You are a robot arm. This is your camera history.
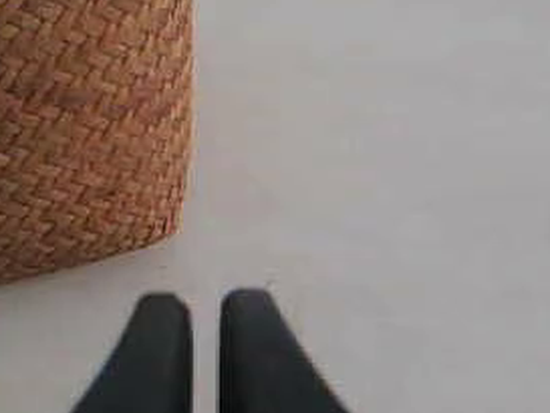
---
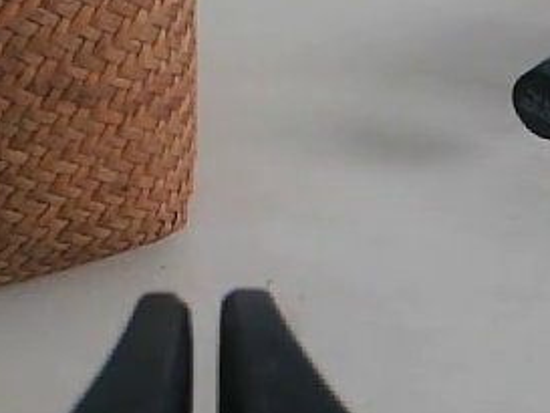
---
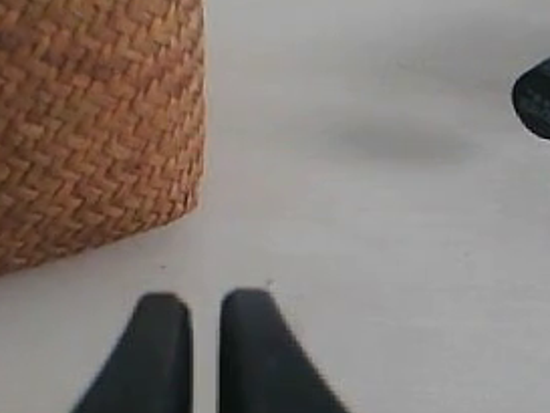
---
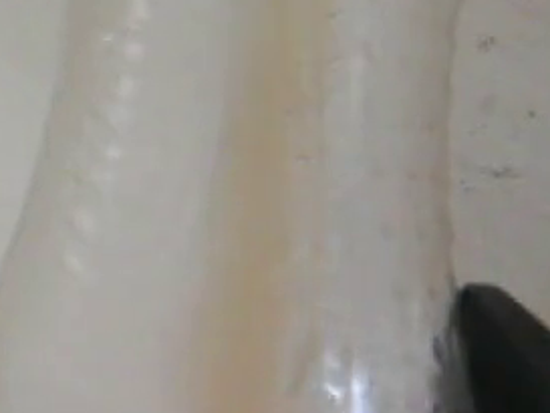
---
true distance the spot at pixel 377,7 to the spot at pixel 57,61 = 3.0 inches
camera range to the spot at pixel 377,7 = 7.7 inches
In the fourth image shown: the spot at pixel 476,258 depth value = 7.9 inches
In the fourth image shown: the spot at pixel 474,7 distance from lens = 8.2 inches
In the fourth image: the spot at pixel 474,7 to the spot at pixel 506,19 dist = 0.3 inches
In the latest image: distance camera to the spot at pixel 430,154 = 7.9 inches
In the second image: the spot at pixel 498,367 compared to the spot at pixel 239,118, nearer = the spot at pixel 498,367
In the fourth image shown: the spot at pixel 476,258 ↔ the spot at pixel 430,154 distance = 0.9 inches
